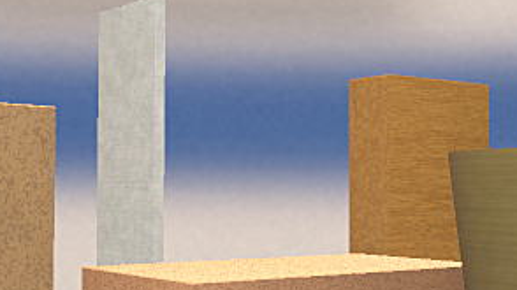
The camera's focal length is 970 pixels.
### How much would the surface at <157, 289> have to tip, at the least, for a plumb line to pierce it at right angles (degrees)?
90

